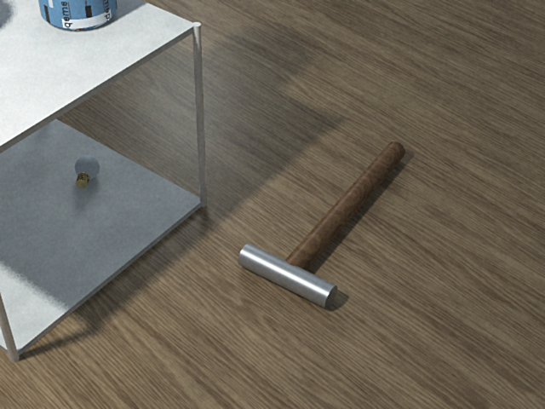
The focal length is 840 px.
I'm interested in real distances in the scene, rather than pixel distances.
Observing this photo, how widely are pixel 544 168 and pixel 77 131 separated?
599 millimetres

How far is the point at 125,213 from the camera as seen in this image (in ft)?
3.211

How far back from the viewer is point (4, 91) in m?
0.747

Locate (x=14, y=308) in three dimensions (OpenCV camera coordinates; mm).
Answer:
(-267, 108, 870)

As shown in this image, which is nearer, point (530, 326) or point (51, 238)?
point (530, 326)

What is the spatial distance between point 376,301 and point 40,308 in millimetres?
352

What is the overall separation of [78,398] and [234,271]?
0.220 m

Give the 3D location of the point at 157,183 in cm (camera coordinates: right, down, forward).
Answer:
(-13.8, -2.5, 101.9)

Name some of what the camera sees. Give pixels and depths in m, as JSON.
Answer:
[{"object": "hammer", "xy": [321, 236], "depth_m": 0.936}]

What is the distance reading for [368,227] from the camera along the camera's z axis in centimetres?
98.3

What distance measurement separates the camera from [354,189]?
993 millimetres

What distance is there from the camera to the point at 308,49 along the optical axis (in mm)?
1259

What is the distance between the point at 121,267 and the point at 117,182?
14.0 cm

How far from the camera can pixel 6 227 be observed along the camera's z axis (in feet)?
3.140

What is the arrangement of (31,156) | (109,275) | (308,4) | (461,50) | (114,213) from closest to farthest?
(109,275)
(114,213)
(31,156)
(461,50)
(308,4)

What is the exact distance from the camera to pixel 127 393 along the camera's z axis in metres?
0.807

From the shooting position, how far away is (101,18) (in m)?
0.821

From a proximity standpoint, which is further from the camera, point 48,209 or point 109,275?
point 48,209
